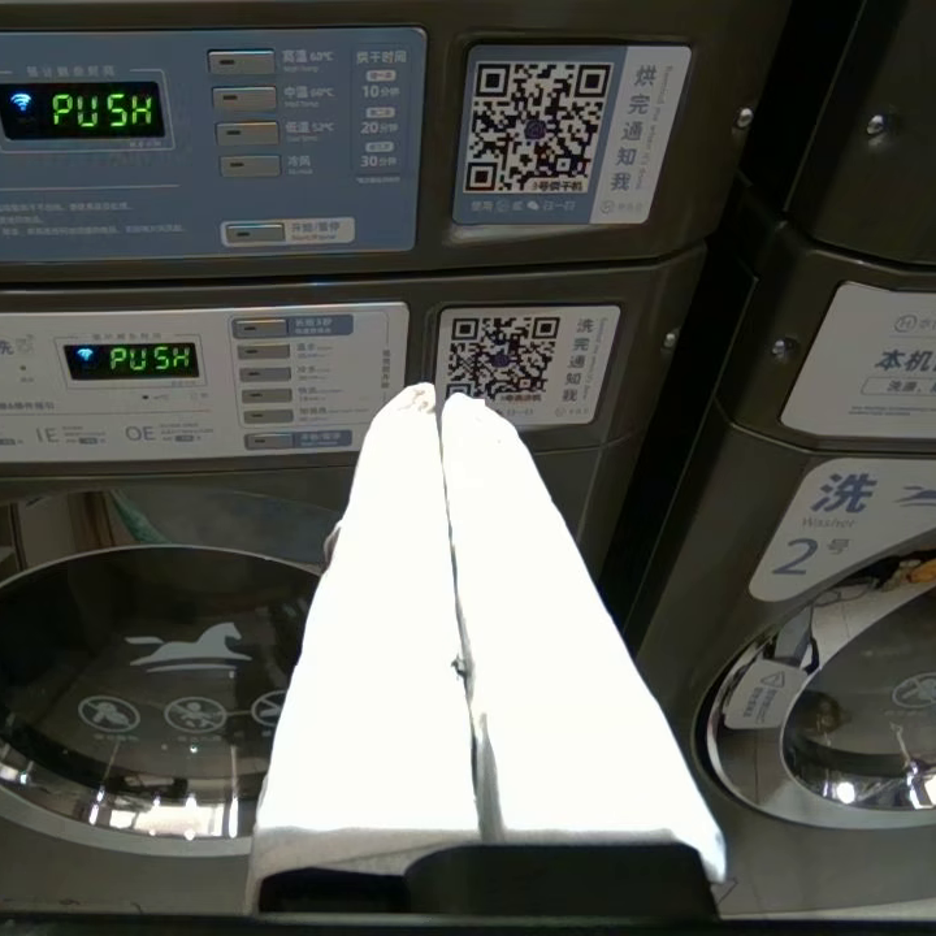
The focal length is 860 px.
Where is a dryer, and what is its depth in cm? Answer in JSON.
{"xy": [21, 264], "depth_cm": 42.4}
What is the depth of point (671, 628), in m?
0.728
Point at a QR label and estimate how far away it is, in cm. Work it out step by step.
Location: (541, 99)
Endpoints: (467, 126), (601, 128)
Span in pixels = √((601 - 467)² + (128 - 126)²) = 134 px
Real span ≈ 6.4 cm
Distance = focal length · real span / span in pixels = 860 · 6.4 / 134 = 41.1 cm
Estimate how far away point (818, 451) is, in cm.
56.1
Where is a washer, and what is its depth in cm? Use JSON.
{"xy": [910, 615], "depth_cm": 71.0}
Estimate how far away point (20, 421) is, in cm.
49.6
